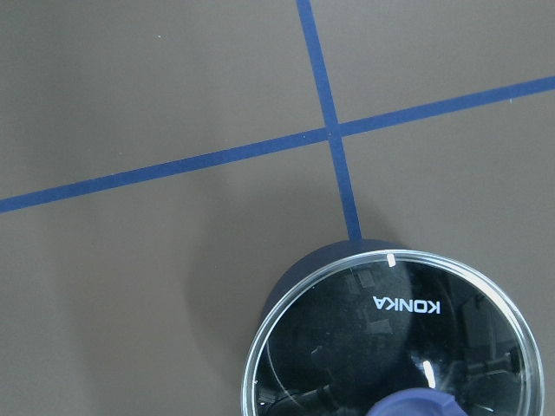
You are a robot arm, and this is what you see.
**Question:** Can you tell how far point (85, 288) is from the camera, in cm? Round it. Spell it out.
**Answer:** Thirty-two centimetres

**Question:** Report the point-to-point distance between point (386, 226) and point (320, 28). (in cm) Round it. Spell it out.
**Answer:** Sixteen centimetres

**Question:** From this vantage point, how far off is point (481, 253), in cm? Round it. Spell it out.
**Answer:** Thirty-two centimetres

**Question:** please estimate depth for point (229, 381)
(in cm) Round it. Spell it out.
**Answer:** Thirty-three centimetres

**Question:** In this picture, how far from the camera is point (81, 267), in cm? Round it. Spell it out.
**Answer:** Thirty-two centimetres

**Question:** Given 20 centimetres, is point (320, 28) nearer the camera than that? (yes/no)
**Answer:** No

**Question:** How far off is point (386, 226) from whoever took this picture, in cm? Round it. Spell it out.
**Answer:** Thirty-two centimetres

